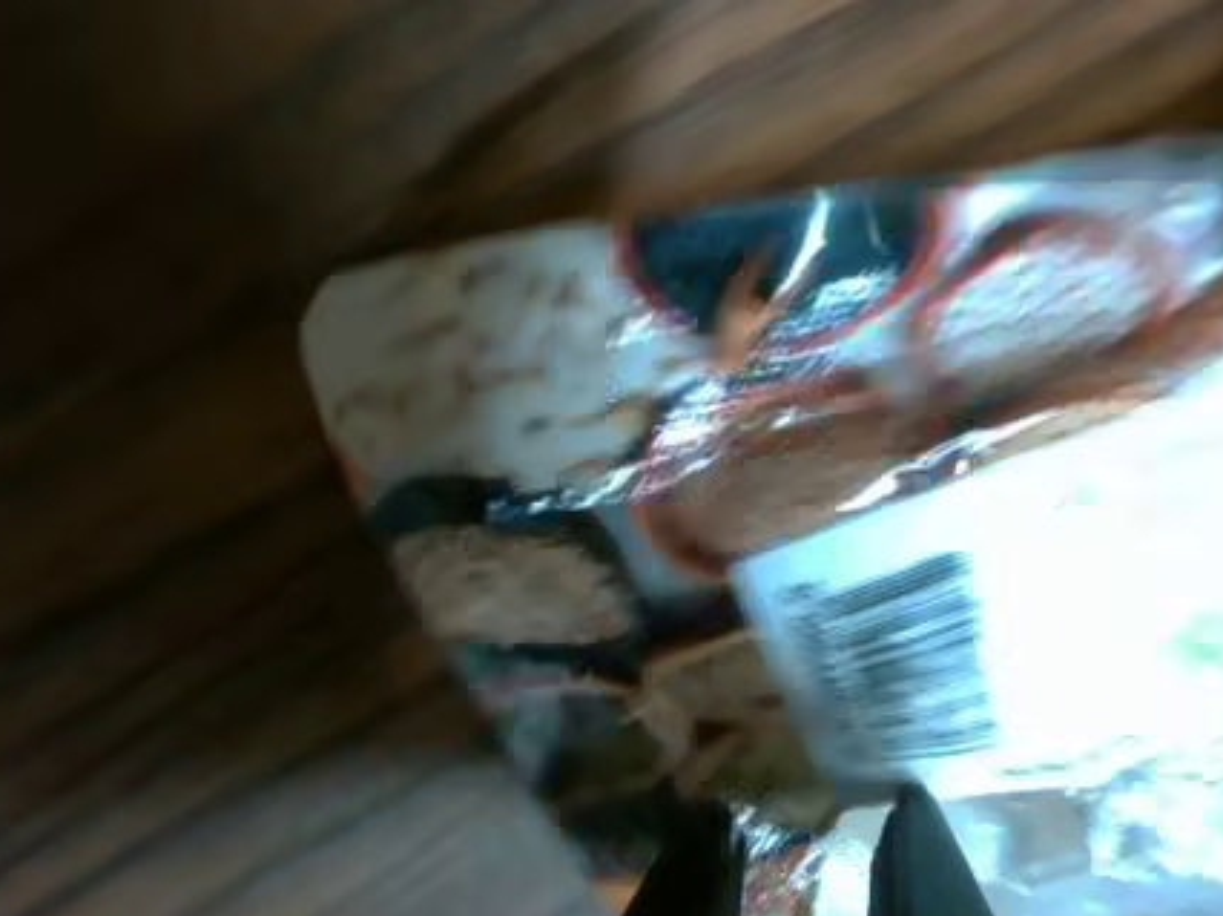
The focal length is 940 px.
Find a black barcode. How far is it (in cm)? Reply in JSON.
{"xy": [888, 633], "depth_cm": 8.1}
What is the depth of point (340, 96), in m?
0.058
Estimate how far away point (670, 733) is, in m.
0.084
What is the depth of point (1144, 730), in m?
0.096
